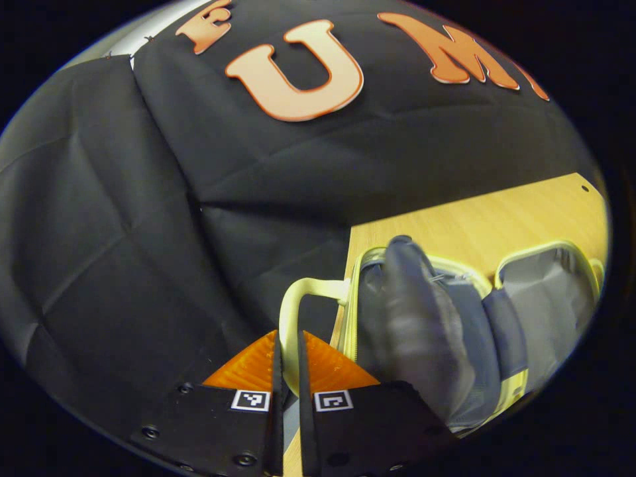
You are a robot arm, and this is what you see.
Q: Quick one: depth of the point at (230, 111) (cm)?
A: 43.2
Q: From this vantage point, how far off is the point at (387, 122) (cm)?
A: 42.4
Q: Determine the distance from the point at (230, 111) to the point at (366, 112). Answer in cm.
A: 34.6
Q: Which is closer: the point at (366, 112), the point at (389, 181)?
A: point at (366, 112)
Q: Tell me how far into the scene the point at (273, 228) sits, measured from the camera. Answer in cm.
A: 67.9
Q: Looking at this photo, what's the depth of the point at (288, 214) (cm)?
A: 65.6
Q: Length of the straight line joining the point at (387, 122) and the point at (288, 214) (cm)?
A: 42.6
Q: How far would I have to move to get from the point at (230, 310) to the point at (273, 228) in a straight line (cm)?
A: 35.3
